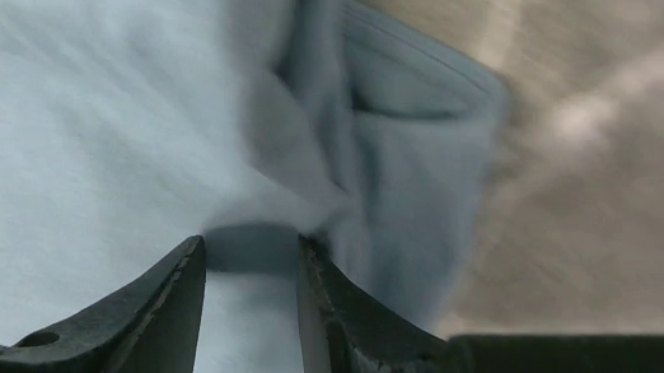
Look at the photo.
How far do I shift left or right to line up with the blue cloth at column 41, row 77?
left by 66mm
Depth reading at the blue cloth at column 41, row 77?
about 157mm
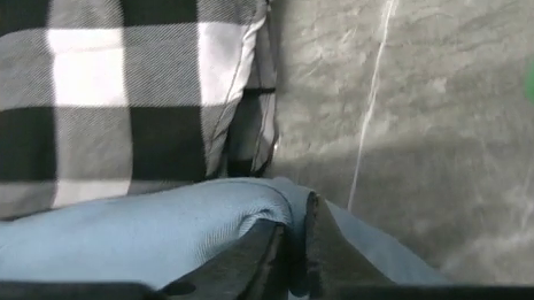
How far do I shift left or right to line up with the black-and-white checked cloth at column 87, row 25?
left by 107mm
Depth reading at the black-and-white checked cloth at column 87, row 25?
about 220mm
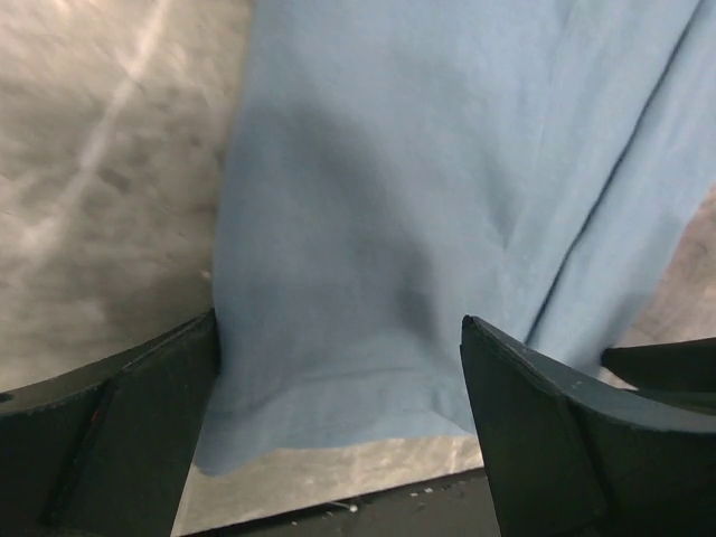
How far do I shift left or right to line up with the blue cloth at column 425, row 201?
right by 32mm
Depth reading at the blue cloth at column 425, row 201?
about 171mm
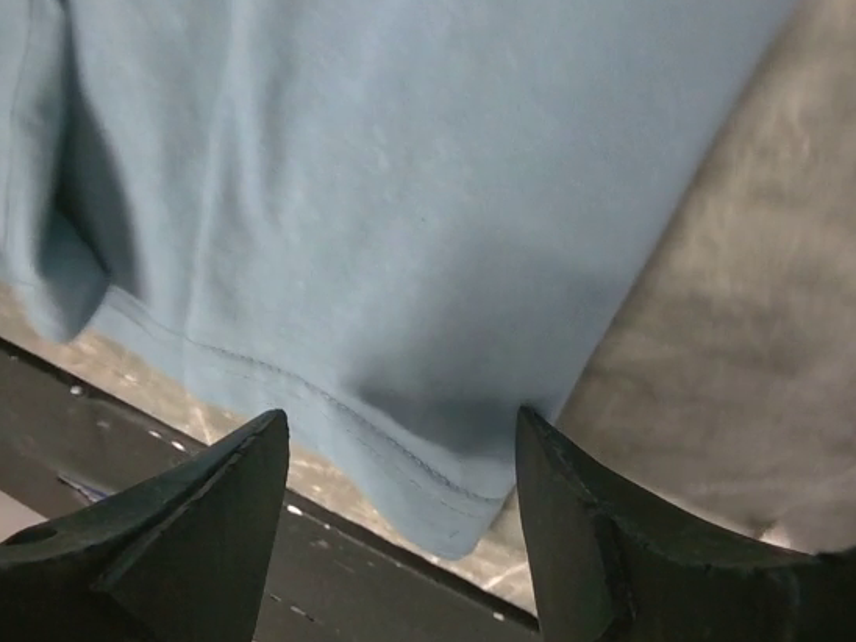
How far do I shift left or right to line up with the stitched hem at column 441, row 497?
right by 11mm
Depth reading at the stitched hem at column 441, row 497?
about 171mm
